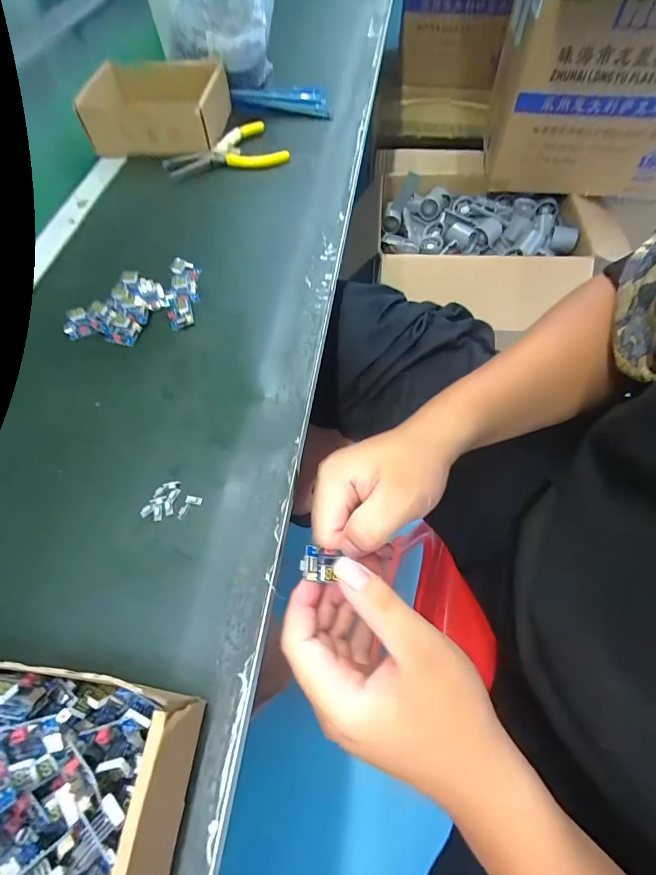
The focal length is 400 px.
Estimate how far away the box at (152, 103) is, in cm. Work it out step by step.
Edges: (74, 108), (231, 106)
Real size: about 21.2 cm
Apparent size = sqrt((231 - 74)^2 + (108 - 106)^2) = 157 px
Distance from the camera = focal length * real size / apparent size = 400 * 21.2 / 157 = 54.0 cm
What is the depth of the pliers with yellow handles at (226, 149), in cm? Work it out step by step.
Edges: (162, 164), (288, 151)
Real size: about 16.5 cm
Apparent size = sqrt((288 - 162)^2 + (164 - 151)^2) = 127 px
Distance from the camera = focal length * real size / apparent size = 400 * 16.5 / 127 = 52.0 cm
